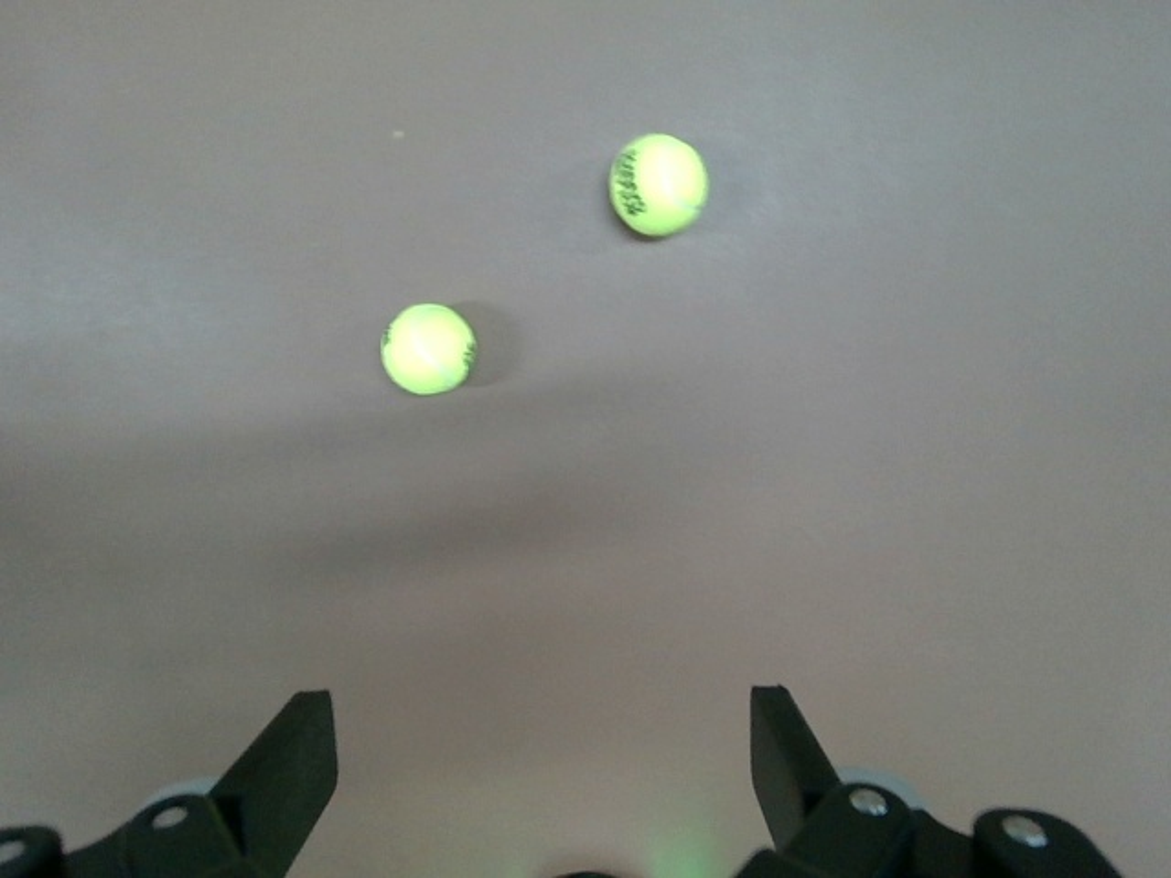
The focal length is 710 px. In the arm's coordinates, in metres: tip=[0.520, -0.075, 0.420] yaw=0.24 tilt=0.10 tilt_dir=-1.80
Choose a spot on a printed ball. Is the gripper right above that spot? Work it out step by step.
Printed ball: pixel (657, 185)
Spot straight below the gripper: (595, 407)
Error right in the image ≈ 0.046 m
Error up in the image ≈ 0.163 m
Image right, in the arm's axes = (cos(yaw), sin(yaw)) = (cos(0.24), sin(0.24)) = (0.971, 0.238)
Image up, in the arm's axes = (-sin(yaw), cos(yaw)) = (-0.238, 0.971)
Move = error right × image right + error up × image up = 0.046 × (0.971, 0.238) + 0.163 × (-0.238, 0.971) = (0.006, 0.169) m
Goal = tip + move = (0.520, -0.075) + (0.006, 0.169) = (0.526, 0.094) m
Length of the move = √(0.006² + 0.169²) = 0.169 m
Lined up (within 0.02 m)? 0.169 ≥ 0.02, so no
